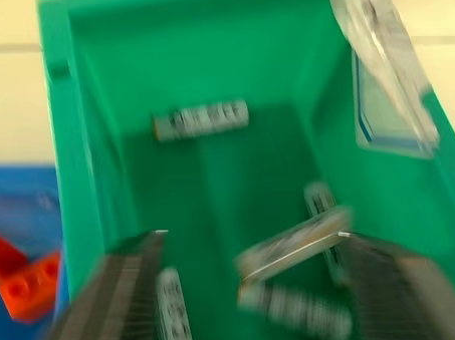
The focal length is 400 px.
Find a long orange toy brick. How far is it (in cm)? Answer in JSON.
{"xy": [29, 290], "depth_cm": 15.6}
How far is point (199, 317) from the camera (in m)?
0.170
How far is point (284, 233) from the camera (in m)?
0.182
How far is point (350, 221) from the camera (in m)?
0.177
